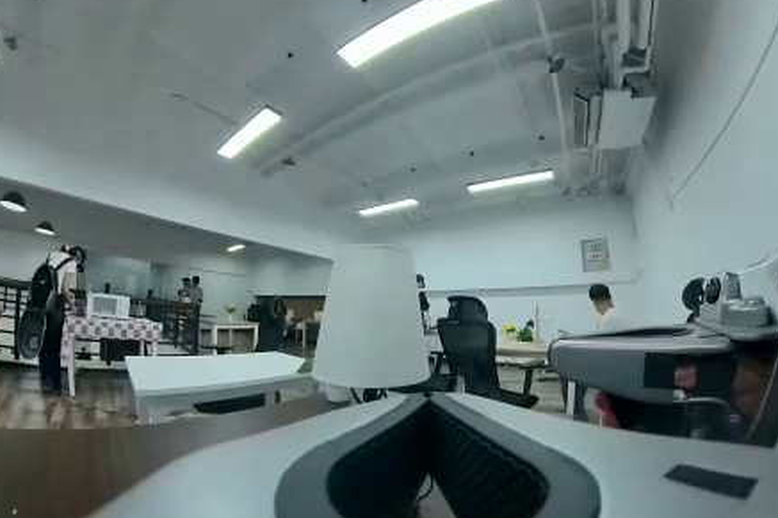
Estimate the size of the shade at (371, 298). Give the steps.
Actual size ≈ 16.9 cm
Edges: (371, 246), (371, 387)
Apparent size = 387 - 246 = 141 px
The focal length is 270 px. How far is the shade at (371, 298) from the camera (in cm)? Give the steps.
Depth = focal length × actual size / apparent size = 270 × 16.9 / 141 = 32.4 cm
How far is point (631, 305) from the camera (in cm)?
367.9
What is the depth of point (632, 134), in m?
2.207
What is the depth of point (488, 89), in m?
2.629
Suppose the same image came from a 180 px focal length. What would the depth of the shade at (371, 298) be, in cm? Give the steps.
Depth = focal length × actual size / apparent size = 180 × 16.9 / 141 = 21.6 cm
